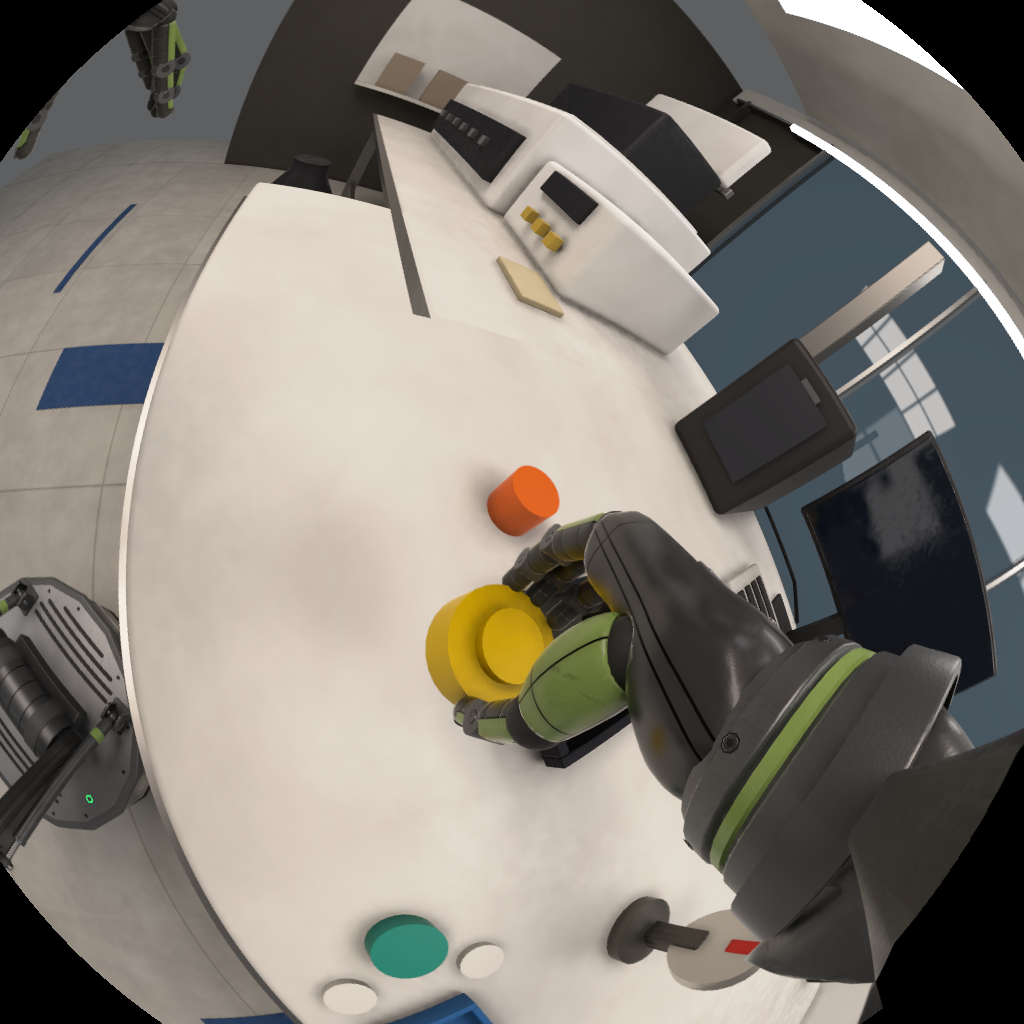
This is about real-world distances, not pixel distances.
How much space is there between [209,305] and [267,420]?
0.199 metres

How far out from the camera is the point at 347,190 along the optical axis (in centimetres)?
174.1

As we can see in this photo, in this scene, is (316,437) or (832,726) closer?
(832,726)

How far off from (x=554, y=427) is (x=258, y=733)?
51.5 cm

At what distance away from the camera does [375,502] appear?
0.324m

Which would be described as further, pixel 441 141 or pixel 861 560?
pixel 441 141

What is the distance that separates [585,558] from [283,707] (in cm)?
23.6

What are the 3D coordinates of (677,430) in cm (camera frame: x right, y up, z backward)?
(41.1, 20.2, -85.1)

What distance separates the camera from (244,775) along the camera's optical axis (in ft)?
0.533

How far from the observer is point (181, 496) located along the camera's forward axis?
21.6cm

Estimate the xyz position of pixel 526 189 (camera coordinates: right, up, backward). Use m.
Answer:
(0.047, 1.037, -0.887)

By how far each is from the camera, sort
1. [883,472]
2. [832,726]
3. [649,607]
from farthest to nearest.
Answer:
[883,472], [649,607], [832,726]

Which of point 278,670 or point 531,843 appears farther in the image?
point 531,843

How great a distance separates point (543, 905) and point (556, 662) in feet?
1.154

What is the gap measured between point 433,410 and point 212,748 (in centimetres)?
39.6

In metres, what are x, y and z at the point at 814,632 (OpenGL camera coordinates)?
(0.777, -0.310, -0.704)

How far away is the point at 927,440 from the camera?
45.6cm

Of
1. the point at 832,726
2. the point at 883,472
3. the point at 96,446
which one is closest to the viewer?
the point at 832,726

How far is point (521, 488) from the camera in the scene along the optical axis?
368mm

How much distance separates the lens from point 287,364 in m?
0.325

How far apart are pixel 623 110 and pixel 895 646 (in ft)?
7.265

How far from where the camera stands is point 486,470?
0.424m

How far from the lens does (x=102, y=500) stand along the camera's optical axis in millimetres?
589
